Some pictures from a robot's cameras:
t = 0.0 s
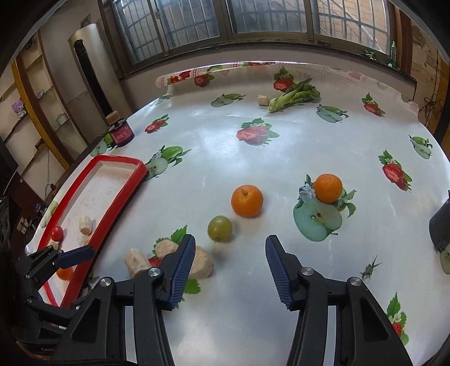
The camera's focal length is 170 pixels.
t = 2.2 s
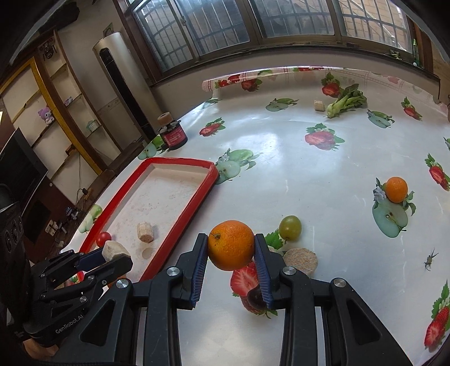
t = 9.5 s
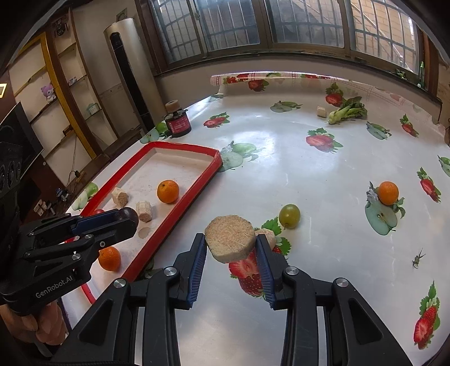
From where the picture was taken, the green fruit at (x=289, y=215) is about 18.4 centimeters away.
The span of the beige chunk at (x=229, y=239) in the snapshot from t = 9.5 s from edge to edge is 3.2 centimeters.
